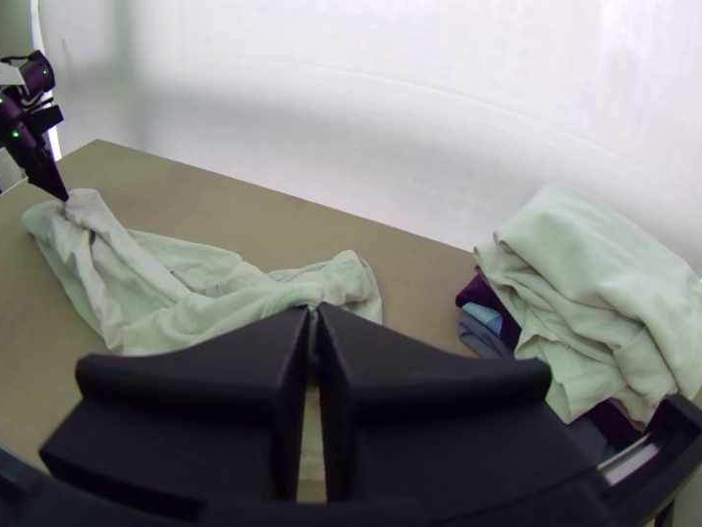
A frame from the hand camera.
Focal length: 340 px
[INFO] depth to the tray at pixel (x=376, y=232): Not in view.
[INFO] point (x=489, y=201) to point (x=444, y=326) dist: 9 in.
